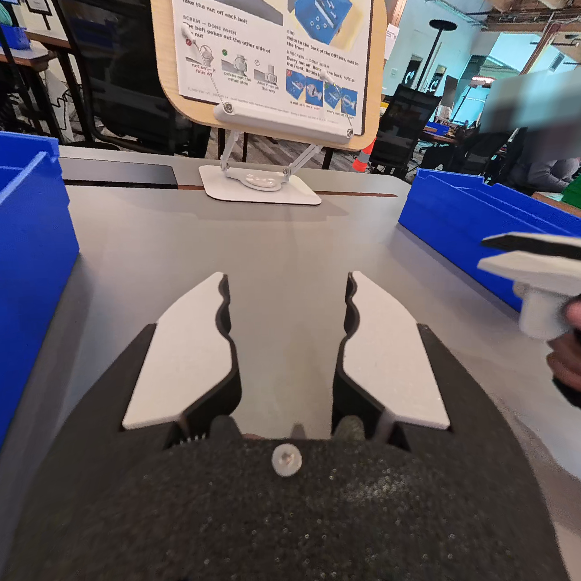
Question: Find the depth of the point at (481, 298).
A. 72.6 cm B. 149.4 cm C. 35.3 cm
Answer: C

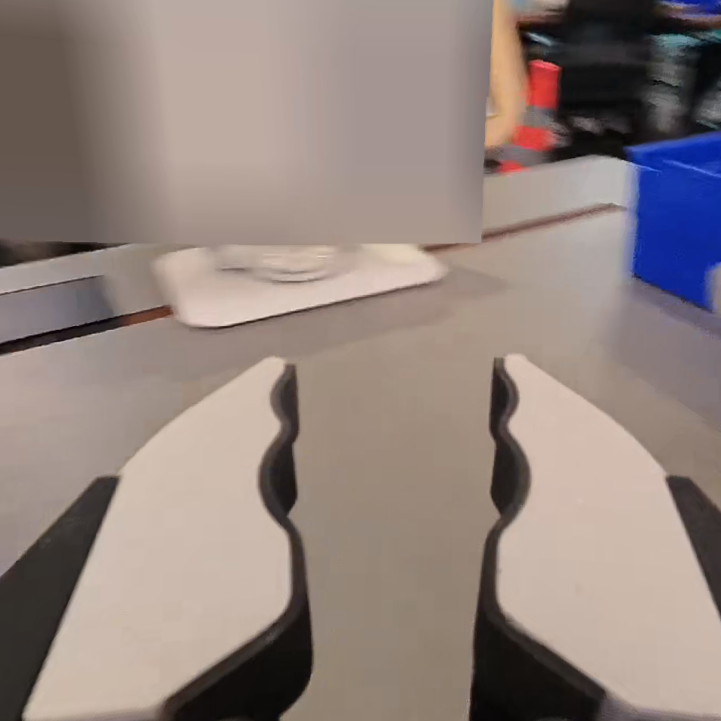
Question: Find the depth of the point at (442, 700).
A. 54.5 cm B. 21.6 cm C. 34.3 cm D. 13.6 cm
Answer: B

